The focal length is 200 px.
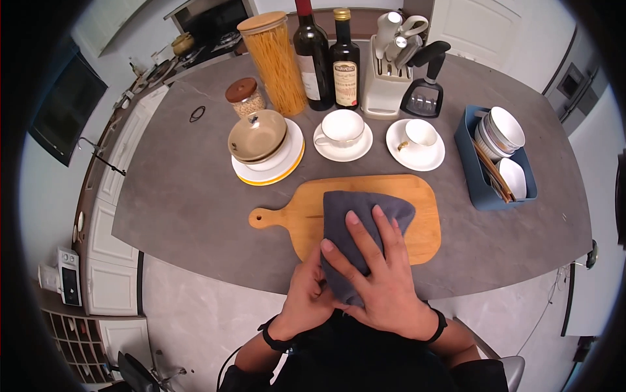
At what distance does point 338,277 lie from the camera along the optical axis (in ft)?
0.709

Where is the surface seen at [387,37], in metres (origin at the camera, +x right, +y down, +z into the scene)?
(0.098, -0.257, 0.234)

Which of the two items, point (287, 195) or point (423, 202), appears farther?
point (287, 195)

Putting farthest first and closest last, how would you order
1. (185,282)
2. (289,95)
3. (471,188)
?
(185,282) → (289,95) → (471,188)

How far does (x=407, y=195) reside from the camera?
0.374 metres

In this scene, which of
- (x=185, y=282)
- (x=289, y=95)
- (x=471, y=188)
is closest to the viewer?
(x=471, y=188)

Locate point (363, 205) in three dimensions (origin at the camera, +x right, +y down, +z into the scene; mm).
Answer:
(45, 9, 245)

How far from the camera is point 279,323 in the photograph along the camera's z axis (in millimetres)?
240

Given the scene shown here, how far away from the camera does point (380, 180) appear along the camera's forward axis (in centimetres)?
40.2

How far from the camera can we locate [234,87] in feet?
1.441

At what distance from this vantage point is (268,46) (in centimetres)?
30.0

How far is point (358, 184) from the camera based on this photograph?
40.2 centimetres

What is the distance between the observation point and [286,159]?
0.432 meters

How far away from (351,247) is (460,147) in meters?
0.396

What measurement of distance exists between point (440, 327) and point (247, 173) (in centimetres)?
49.4

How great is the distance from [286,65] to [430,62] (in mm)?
322

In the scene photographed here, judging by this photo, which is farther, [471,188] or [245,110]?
[245,110]

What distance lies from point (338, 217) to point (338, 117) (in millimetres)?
259

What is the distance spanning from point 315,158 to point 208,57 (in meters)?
1.470

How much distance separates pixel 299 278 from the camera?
234mm

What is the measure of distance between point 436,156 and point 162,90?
6.370ft

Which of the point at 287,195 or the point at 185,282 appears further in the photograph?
the point at 185,282

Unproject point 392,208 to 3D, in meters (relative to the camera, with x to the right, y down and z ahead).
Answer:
(0.091, 0.014, 0.267)
